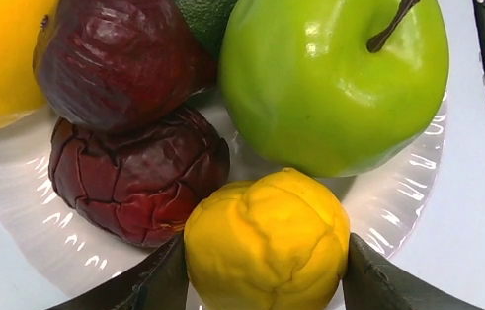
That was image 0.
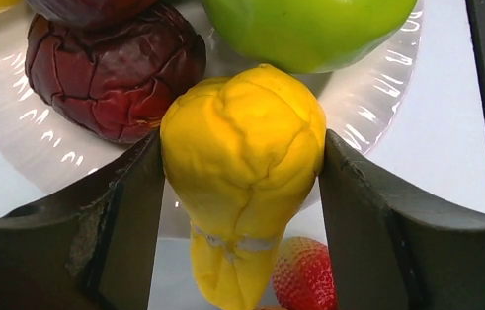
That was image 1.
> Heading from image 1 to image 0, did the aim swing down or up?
up
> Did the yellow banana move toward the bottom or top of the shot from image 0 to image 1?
top
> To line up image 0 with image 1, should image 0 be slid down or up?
up
